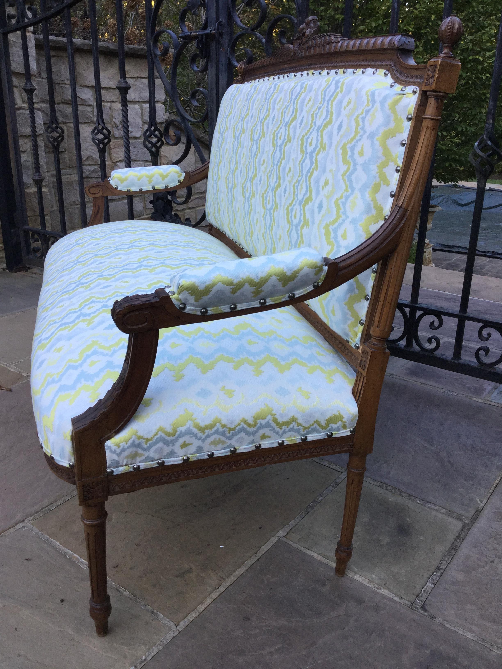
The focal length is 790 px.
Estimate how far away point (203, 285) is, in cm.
124.9
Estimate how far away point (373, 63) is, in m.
1.474
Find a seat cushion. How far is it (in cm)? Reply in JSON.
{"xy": [189, 360], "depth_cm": 141.3}
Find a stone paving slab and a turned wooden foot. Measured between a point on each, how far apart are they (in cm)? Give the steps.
Stone paving slab: pixel (192, 530), depth ≈ 174.5 cm
Turned wooden foot: pixel (98, 564), depth ≈ 140.4 cm
Offset across the image ≈ 14.4 cm
Depth offset = 174.5 - 140.4 = 34.1 cm
Total distance = √(offset across the image² + depth offset²) = √(14.4² + 34.1²) = 37.0 cm
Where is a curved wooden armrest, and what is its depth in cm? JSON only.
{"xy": [334, 277], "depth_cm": 134.2}
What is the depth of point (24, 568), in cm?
162.0
